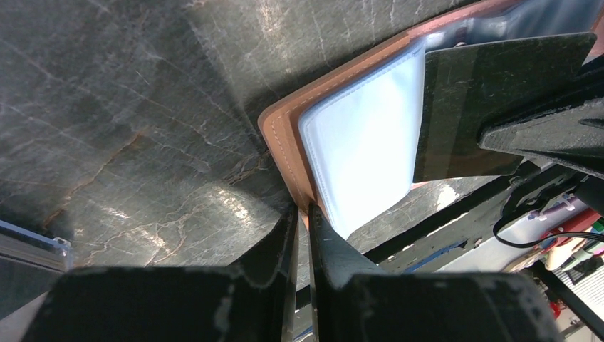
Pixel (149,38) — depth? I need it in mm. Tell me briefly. Along the camera's viewing axis, pixel (149,38) is 73 mm out.
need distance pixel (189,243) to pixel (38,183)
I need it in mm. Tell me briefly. Between pixel (189,243) and pixel (38,183), the distance is 60 mm.
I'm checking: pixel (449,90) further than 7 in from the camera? no
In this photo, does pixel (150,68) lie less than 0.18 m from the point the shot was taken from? yes
